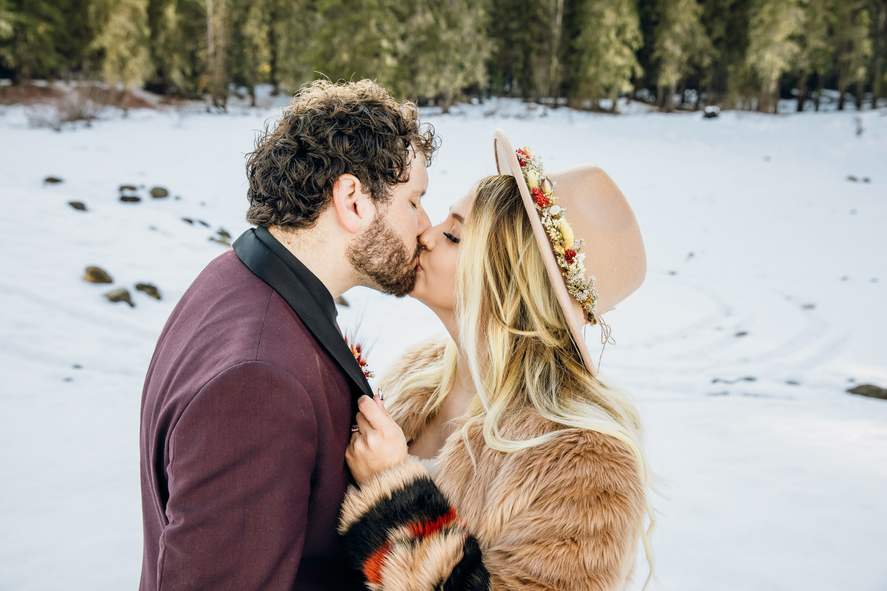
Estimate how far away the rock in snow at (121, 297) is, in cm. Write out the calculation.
Edges: (104, 295), (134, 303)
Physical size ≈ 32.3 cm
Size in the image = √((134 - 104)² + (303 - 295)²) = 31 px
Focal length ≈ 580 px
Depth = focal length × physical size / size in the image = 580 × 32.3 / 31 = 604.3 cm
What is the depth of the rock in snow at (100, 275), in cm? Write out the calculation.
Edges: (84, 274), (112, 279)
Physical size ≈ 31.3 cm
Size in the image = √((112 - 84)² + (279 - 274)²) = 28 px
Depth = focal length × physical size / size in the image = 580 × 31.3 / 28 = 648.4 cm
